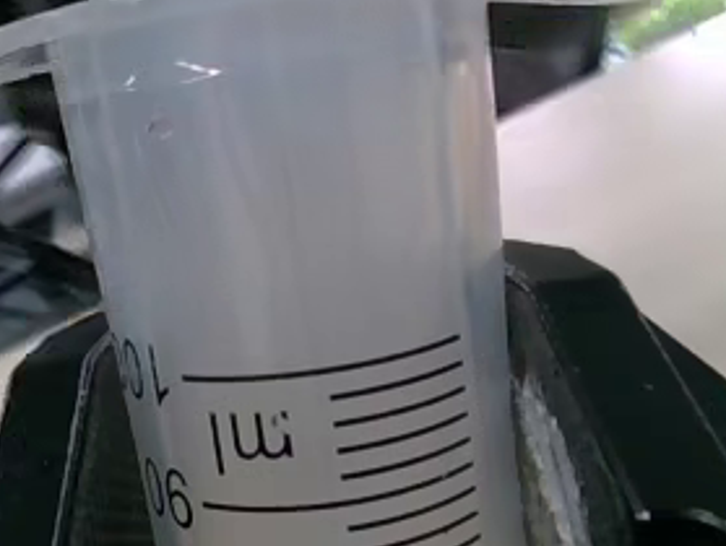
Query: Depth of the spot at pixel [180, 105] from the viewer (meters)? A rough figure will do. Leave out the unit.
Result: 0.07
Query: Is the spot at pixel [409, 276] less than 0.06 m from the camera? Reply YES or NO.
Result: NO
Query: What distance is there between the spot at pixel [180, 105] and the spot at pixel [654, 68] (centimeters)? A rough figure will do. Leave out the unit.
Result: 73
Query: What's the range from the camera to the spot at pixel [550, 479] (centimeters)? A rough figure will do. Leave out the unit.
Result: 8
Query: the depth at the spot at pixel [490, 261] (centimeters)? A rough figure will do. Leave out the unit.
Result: 8
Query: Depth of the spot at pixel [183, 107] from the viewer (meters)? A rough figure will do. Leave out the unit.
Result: 0.07
